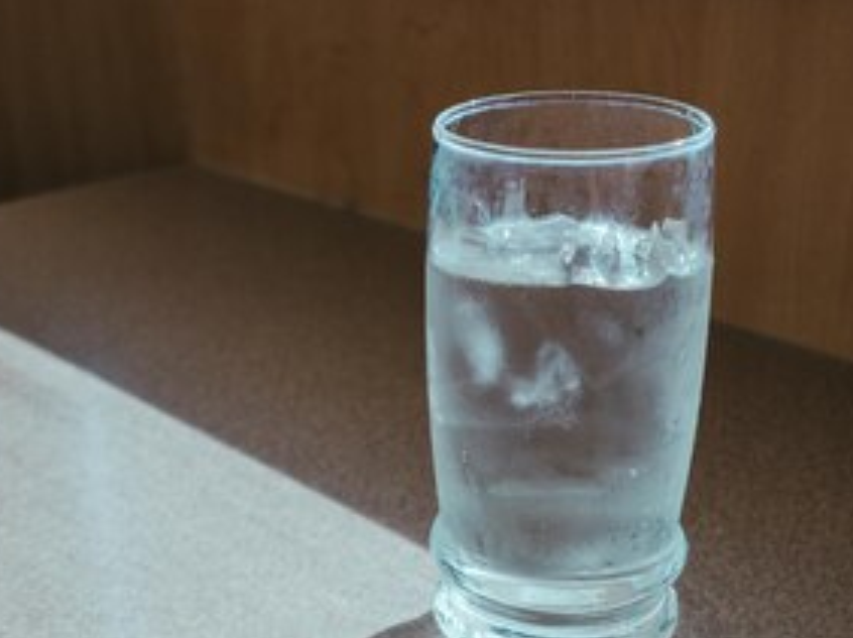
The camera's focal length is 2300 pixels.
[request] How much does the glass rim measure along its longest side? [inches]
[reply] 2.8in.
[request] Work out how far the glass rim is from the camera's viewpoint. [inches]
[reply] 21.9in.
